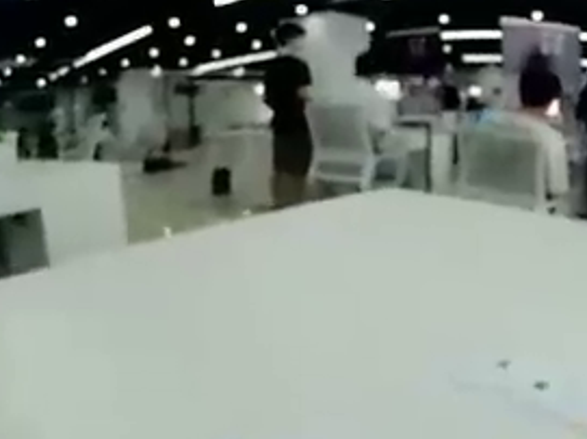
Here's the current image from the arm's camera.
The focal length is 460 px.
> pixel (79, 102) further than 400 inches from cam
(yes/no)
No.
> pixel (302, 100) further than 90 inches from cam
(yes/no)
Yes.
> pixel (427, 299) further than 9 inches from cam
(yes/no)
Yes.
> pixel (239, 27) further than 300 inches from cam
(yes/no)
No.
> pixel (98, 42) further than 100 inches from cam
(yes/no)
Yes.
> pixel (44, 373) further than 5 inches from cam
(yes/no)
Yes.
